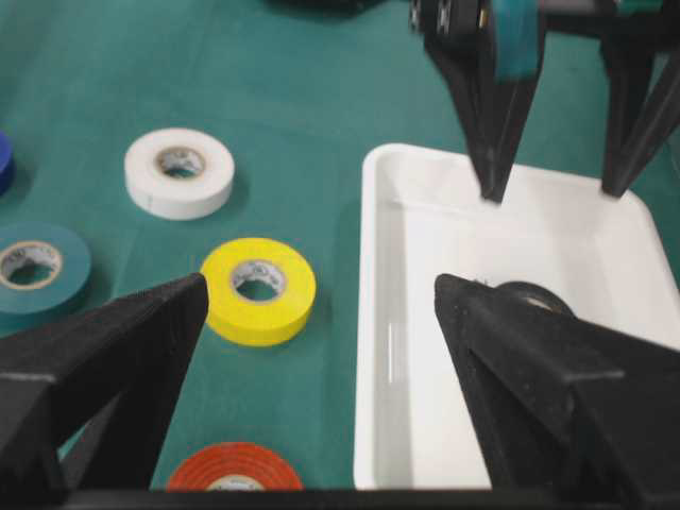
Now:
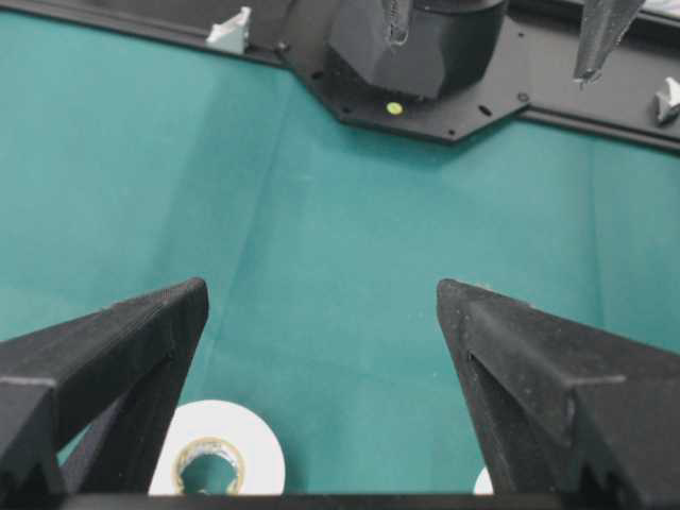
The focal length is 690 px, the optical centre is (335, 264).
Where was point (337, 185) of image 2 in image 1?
[260, 29]
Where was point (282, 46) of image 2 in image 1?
out of view
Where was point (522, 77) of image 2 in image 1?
out of view
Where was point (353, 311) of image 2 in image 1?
[276, 97]
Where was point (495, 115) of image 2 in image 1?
out of view
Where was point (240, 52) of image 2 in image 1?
out of view
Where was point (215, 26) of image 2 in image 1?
out of view
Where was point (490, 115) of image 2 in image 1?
out of view
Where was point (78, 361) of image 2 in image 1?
on the gripper
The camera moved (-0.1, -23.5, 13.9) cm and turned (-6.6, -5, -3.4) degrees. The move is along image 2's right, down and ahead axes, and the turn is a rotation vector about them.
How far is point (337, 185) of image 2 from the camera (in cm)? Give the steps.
Same point in image 1: (260, 29)
Lens distortion: small
Without the rotation = (260, 29) rotated by (6.6, 5, 3.4) degrees = (335, -65)
Shift in y = -65 - 185 = -250 px
Pixels from centre = -65 - 264 = -329 px
Depth = (focal length * move down - pixels from centre * move ahead) / shift = (690 * (-23.5) - (-329) * 13.9) / (-250) = (-16215 - (-4573.1)) / (-250) = -11641.9 / (-250) = 46.6 cm
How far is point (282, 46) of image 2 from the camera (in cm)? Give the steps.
Same point in image 1: out of view, so can't triangulate
Depth ≈ 49.2 cm
